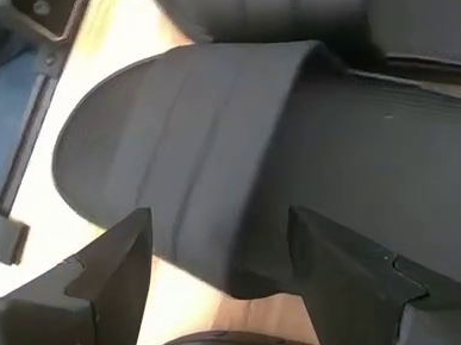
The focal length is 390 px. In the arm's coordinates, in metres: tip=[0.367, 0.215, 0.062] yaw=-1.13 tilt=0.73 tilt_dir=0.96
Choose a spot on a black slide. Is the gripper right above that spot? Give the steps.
Black slide: at (449, 1)
Spot straight below the gripper: (234, 223)
Error right in the image ≈ 0.073 m
Error up in the image ≈ 0.078 m
Image right, in the arm's axes = (cos(yaw), sin(yaw)) = (cos(-1.13), sin(-1.13)) = (0.427, -0.904)
Image up, in the arm's axes = (-sin(yaw), cos(yaw)) = (0.904, 0.427)
Move = error right × image right + error up × image up = 0.073 × (0.427, -0.904) + 0.078 × (0.904, 0.427) = (0.102, -0.033) m
Goal = tip + move = (0.367, 0.215) + (0.102, -0.033) = (0.469, 0.182) m
Length of the move = √(0.102² + (-0.033)²) = 0.107 m
Lined up (within 0.02 m)? 0.107 ≥ 0.02, so no
